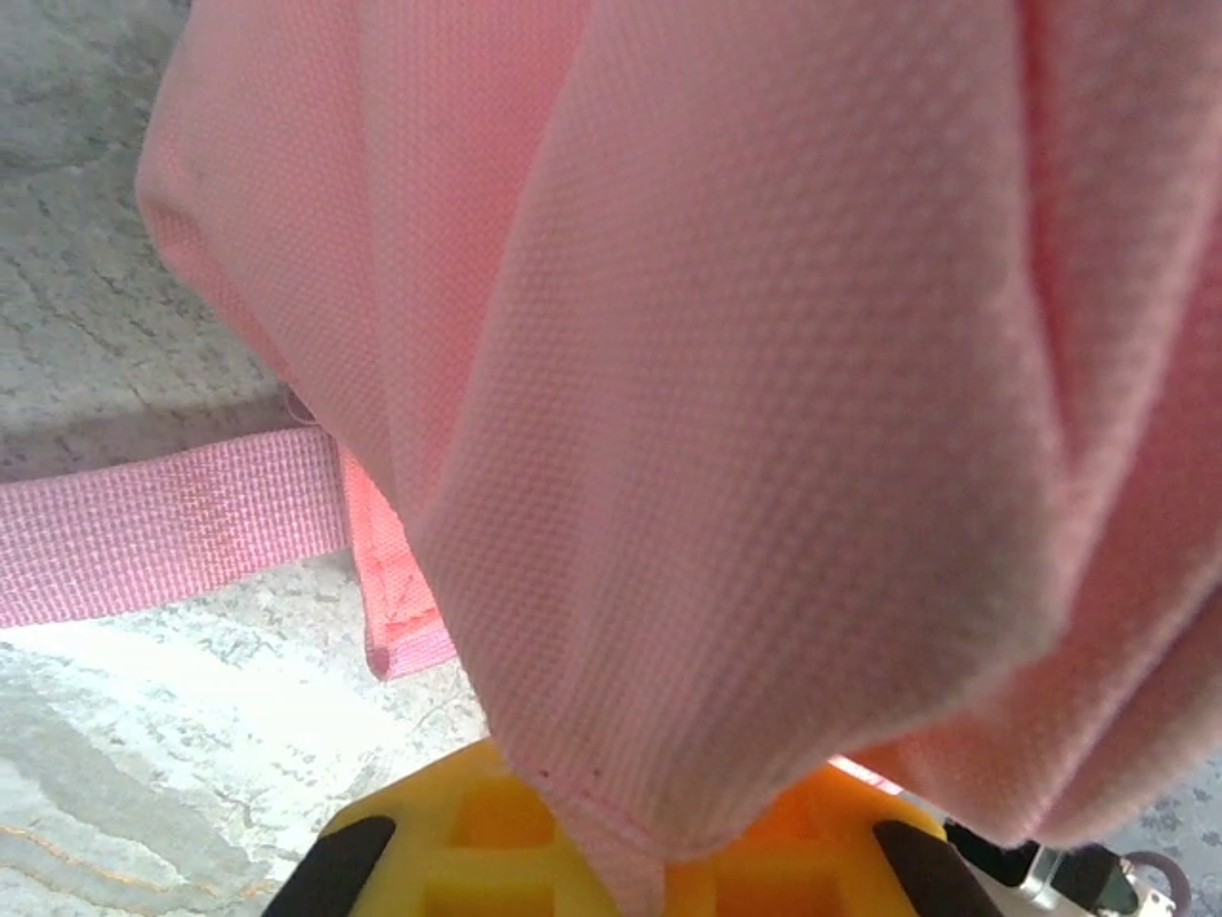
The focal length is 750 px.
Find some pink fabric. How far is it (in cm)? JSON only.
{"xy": [760, 348], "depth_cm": 4.6}
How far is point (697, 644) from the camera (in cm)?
5.0
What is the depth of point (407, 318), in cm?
7.1
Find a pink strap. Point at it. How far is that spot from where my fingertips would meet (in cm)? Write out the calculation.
Where the fingertips would meet: at (622, 736), depth ≈ 9.3 cm
Pink strap: at (134, 535), depth ≈ 12.3 cm
Ahead = object depth - fingertip depth = 12.3 - 9.3 = 3.0 cm
Right of the fingertips ≈ -8.0 cm
Down from the fingertips ≈ -2.2 cm
Distance = √(ahead² + right² + down²) = √(3.0² + (-8.0)² + (-2.2)²) = 8.8 cm
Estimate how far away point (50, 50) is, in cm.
10.1
